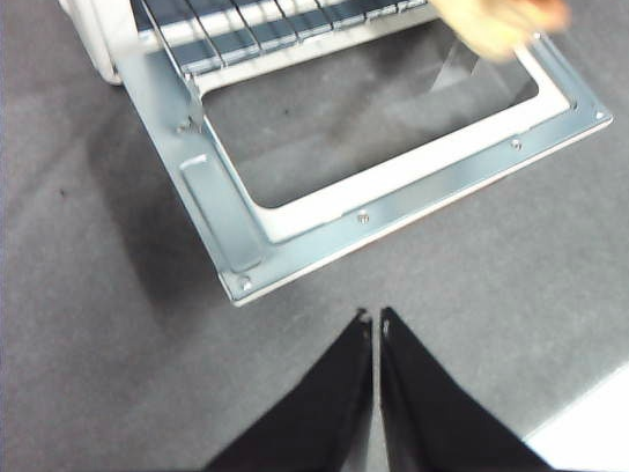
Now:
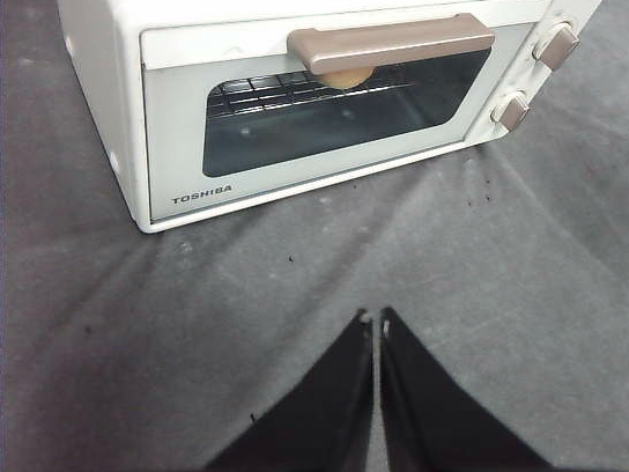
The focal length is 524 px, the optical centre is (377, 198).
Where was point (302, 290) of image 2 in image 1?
[301, 147]
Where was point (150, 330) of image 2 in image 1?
[133, 191]
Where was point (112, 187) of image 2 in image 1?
[76, 37]
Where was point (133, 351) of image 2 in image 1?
[116, 213]
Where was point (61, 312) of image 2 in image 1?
[33, 175]
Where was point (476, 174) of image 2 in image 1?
hidden
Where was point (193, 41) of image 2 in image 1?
out of view
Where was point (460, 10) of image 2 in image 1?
out of view
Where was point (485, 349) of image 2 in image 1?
[508, 205]
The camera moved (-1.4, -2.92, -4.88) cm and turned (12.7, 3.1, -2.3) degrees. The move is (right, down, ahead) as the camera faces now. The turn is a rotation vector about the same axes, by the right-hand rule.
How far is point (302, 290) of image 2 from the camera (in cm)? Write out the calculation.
Match in image 1: (301, 147)
Lens distortion: small
With the camera's turn undone = (301, 147) rotated by (-12.7, -3.1, 2.3) degrees = (271, 260)
Disparity in x = 271 - 302 = -31 px
Pixels from centre = 271 - 377 = -106 px
Depth = (focal length * move right - pixels from centre * move ahead) / disparity = (524 * (-1.4) - (-106) * (-4.88)) / (-31) = (-733.6 - 517.28) / (-31) = -1250.88 / (-31) = 40.4 cm
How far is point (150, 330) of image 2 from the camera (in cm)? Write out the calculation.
Match in image 1: (133, 191)
Lens distortion: small
With the camera's turn undone = (133, 191) rotated by (-12.7, -3.1, 2.3) degrees = (90, 299)
Disparity in x = 90 - 150 = -60 px
Pixels from centre = 90 - 377 = -287 px
Depth = (focal length * move right - pixels from centre * move ahead) / disparity = (524 * (-1.4) - (-287) * (-4.88)) / (-60) = (-733.6 - 1400.56) / (-60) = -2134.16 / (-60) = 35.6 cm
